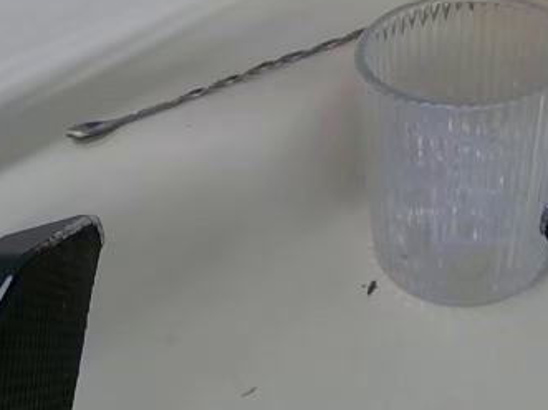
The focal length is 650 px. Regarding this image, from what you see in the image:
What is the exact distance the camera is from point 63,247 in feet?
0.28

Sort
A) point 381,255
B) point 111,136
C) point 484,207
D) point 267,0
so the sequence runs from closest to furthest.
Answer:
point 484,207
point 381,255
point 111,136
point 267,0

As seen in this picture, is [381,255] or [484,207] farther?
[381,255]

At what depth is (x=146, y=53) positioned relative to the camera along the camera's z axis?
1.362 feet

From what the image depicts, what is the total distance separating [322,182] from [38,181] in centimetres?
14.8

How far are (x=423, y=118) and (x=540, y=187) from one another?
0.178 ft

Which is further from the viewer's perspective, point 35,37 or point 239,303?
point 35,37

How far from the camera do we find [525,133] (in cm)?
19.3

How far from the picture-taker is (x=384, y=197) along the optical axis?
0.23 meters

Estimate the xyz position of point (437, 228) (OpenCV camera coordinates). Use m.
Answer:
(0.056, 0.008, 0.224)

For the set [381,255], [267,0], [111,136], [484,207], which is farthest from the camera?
[267,0]

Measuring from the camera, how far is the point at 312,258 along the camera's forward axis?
27.1 centimetres

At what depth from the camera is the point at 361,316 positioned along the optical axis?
9.74 inches

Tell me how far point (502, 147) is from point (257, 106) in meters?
0.18

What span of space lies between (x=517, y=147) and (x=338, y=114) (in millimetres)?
148

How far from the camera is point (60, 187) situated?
328 mm

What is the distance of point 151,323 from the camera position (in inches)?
10.15

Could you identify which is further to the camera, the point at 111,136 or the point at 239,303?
the point at 111,136

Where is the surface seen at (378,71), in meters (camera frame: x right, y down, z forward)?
(0.037, -0.047, 0.228)

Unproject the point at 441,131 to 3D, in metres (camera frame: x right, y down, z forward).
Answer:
(0.049, -0.022, 0.194)

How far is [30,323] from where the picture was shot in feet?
0.24

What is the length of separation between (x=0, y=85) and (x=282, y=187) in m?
0.22

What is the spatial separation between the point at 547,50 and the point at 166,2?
0.32 m
